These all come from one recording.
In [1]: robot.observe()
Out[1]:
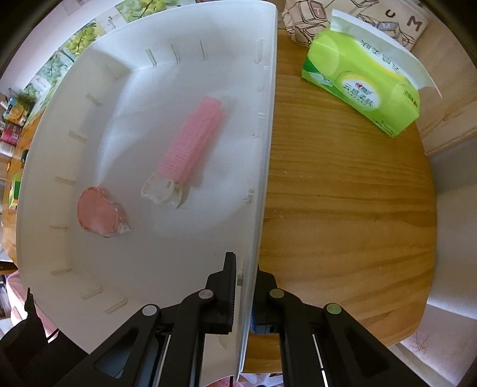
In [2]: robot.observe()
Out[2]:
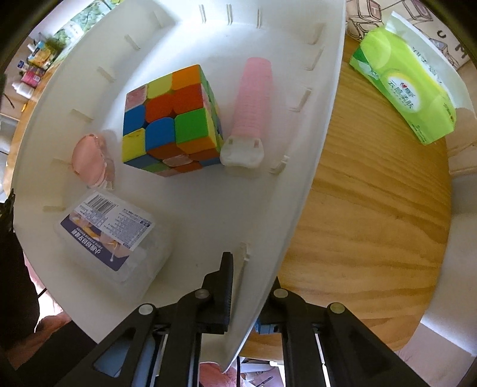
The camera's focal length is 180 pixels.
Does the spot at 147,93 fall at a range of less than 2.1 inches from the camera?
No.
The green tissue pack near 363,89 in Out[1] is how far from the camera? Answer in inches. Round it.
5 inches.
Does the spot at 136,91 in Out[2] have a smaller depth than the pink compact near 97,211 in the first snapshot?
Yes.
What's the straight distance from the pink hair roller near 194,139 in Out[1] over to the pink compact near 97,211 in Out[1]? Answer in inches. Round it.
5 inches.
